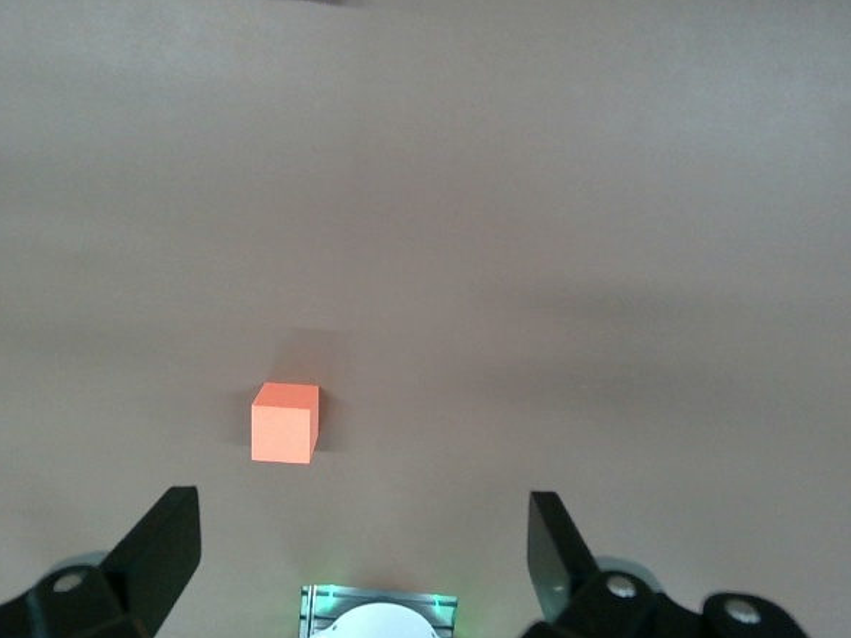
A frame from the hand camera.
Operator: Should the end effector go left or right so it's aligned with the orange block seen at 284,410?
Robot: left
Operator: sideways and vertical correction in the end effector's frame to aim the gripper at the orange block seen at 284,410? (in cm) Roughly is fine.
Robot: left 11, down 10
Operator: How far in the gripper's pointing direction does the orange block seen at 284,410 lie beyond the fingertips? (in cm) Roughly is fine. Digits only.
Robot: 39
